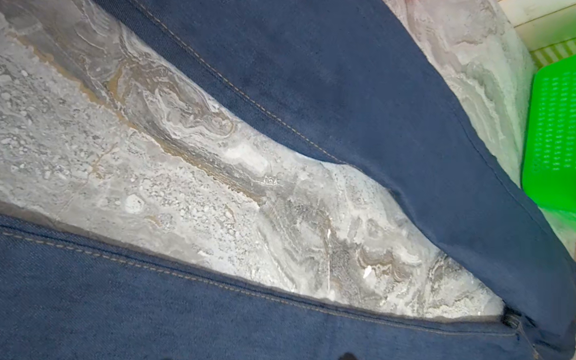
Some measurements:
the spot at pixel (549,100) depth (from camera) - 522 millimeters
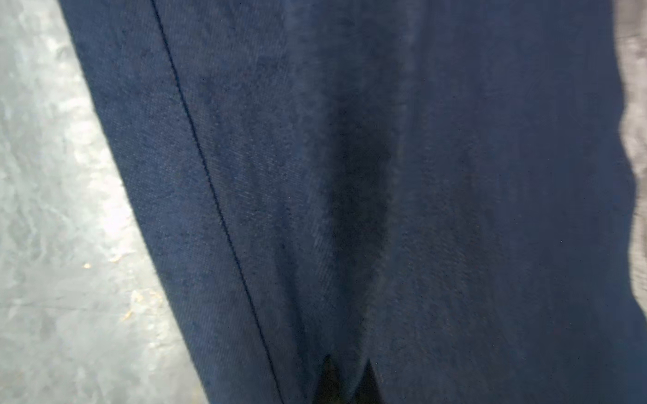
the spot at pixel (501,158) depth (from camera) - 129 millimeters
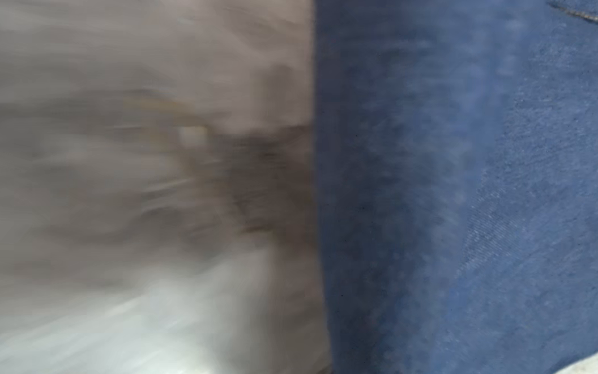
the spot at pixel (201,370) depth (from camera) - 149 millimeters
